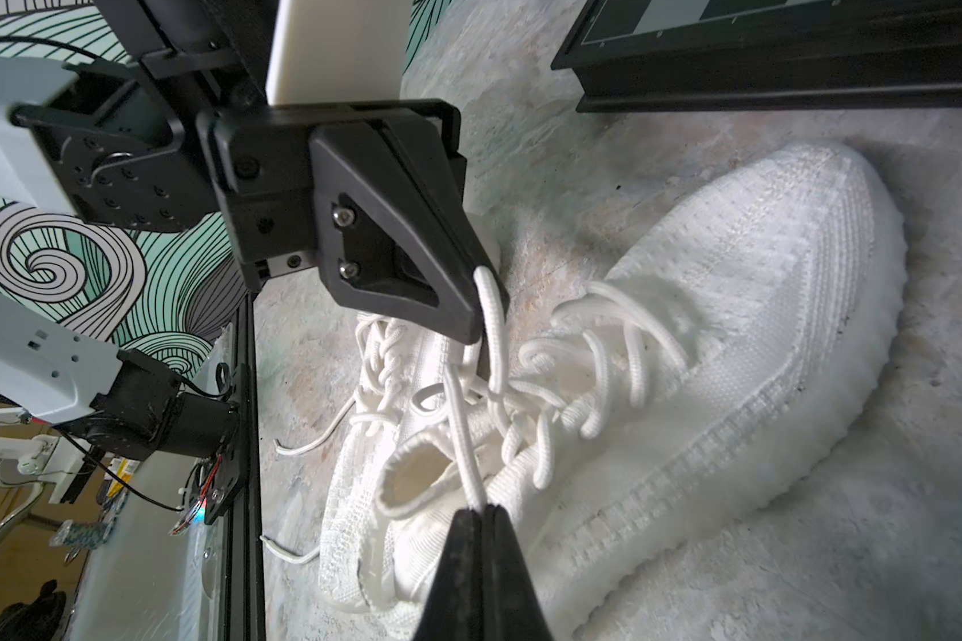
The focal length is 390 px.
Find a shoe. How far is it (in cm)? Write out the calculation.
Location: (694, 382)
Opposite edges: (353, 572), (890, 200)
Size in pixels = sqrt((890 - 353)^2 + (572 - 200)^2) = 653 px
Real size ≈ 22.9 cm
Depth = focal length * real size / size in pixels = 390 * 22.9 / 653 = 13.7 cm
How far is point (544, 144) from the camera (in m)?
0.295
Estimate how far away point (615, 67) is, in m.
0.217
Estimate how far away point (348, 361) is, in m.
0.365
